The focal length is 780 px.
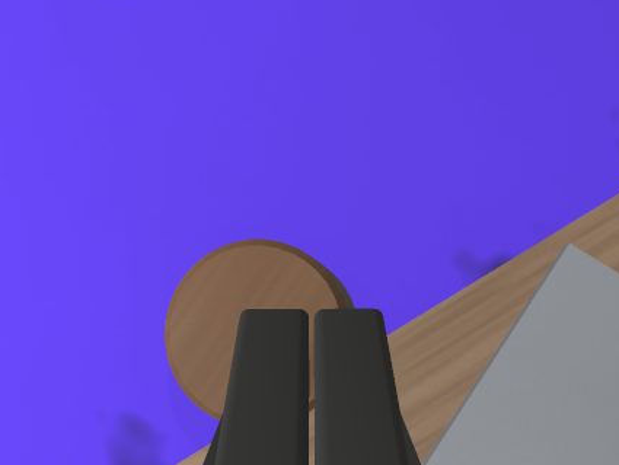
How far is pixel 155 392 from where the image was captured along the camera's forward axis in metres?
0.146

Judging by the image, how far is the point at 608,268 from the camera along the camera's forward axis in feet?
0.440

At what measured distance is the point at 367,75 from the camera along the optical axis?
0.486 ft

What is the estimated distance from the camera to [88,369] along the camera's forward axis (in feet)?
0.485

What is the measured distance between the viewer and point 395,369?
141 mm

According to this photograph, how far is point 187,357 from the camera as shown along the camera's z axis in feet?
0.391

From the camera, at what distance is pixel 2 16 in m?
0.159

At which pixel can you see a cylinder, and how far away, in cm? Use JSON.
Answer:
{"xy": [222, 302], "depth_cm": 11.9}
